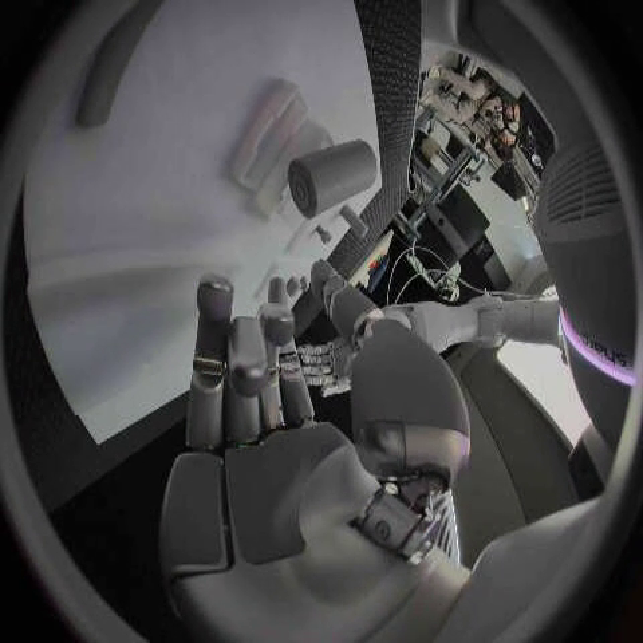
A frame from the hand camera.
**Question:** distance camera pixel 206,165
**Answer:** roughly 74 mm

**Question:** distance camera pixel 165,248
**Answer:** roughly 86 mm

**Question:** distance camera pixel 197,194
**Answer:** roughly 82 mm

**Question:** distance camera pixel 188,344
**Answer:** roughly 171 mm

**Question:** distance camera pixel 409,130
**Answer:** roughly 211 mm

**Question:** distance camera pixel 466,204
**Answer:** roughly 754 mm

